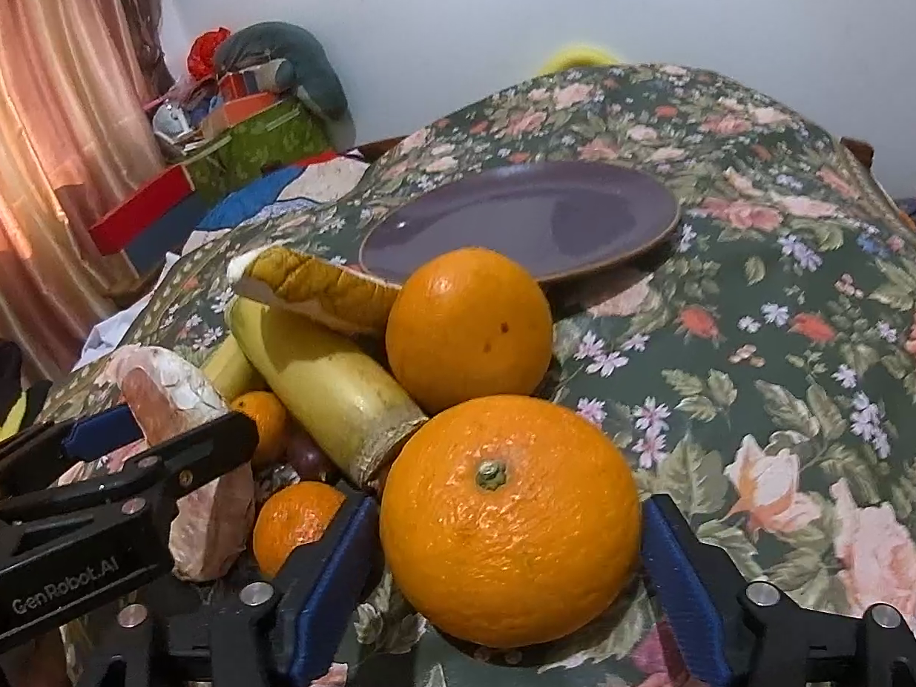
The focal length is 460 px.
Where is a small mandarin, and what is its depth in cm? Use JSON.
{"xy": [294, 521], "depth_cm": 11.8}
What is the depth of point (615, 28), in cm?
102.6
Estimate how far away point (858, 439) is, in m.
0.137
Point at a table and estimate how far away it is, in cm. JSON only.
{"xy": [854, 358], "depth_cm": 16.4}
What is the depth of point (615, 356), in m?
0.179
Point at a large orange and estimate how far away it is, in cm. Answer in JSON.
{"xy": [512, 521], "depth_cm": 9.1}
